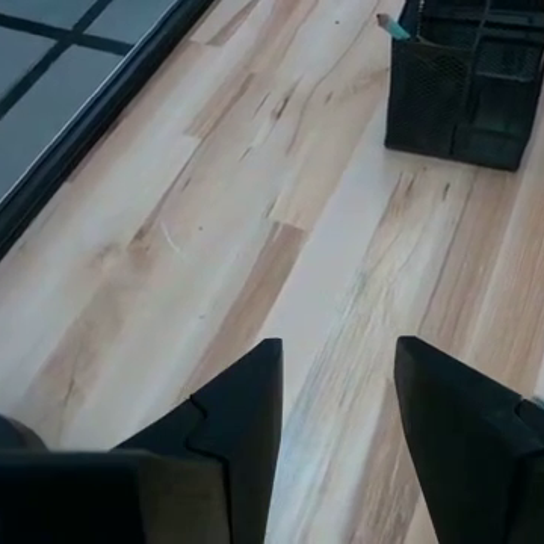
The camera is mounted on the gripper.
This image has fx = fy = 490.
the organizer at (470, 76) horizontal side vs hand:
right
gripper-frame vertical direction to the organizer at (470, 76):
up
